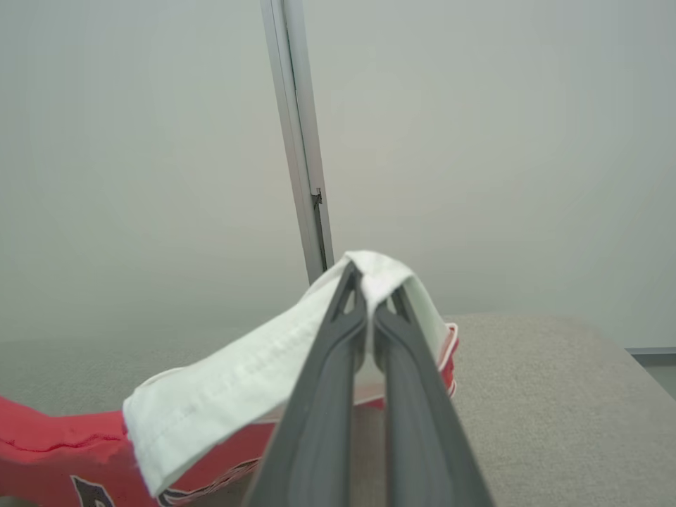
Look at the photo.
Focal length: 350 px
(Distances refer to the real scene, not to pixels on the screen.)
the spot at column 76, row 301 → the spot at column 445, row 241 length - 893 mm
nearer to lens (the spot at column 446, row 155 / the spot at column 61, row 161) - the spot at column 446, row 155
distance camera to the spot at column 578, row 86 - 559 mm
